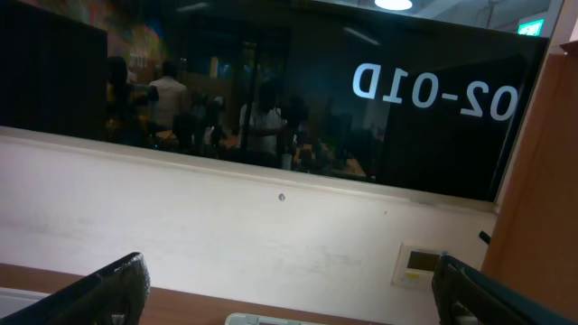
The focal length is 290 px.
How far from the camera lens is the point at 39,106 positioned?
76.2cm

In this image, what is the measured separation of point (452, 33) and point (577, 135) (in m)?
0.339

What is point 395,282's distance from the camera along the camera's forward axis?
0.832 m

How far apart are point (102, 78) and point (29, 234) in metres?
0.508

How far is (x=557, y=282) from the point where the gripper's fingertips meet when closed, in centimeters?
67.6

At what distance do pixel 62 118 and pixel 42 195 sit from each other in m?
0.230

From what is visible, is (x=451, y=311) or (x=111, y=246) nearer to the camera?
(x=451, y=311)

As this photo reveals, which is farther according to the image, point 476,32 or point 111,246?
point 111,246

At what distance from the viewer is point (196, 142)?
0.779 m

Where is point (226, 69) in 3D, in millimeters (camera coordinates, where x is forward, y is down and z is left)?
(738, -234, 152)

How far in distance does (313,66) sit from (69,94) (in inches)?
25.05

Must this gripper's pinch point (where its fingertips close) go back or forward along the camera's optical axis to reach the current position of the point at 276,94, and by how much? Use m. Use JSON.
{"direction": "forward", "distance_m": 0.654}

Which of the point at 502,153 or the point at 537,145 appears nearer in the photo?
the point at 537,145

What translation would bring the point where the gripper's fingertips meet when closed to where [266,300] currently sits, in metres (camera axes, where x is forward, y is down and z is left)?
(0.766, 0.374, 0.058)

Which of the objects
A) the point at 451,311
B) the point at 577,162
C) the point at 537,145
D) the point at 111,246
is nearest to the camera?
the point at 451,311

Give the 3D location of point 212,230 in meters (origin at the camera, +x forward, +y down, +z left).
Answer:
(0.820, 0.193, 0.207)

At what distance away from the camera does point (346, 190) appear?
789mm

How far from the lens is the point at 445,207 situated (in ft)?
2.602

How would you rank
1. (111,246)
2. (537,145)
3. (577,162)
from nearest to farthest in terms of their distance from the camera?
(577,162), (537,145), (111,246)

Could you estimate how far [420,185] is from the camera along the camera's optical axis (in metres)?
0.790

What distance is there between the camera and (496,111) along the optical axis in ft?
2.443

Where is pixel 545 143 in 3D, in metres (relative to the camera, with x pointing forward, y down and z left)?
(0.626, -0.040, -0.558)

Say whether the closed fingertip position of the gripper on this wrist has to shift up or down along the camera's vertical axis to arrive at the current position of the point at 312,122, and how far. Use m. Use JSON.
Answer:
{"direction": "up", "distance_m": 0.137}

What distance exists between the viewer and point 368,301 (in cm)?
85.3

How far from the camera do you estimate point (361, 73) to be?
733 mm

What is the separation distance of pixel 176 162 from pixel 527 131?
860mm

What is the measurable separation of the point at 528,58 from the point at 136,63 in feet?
3.208
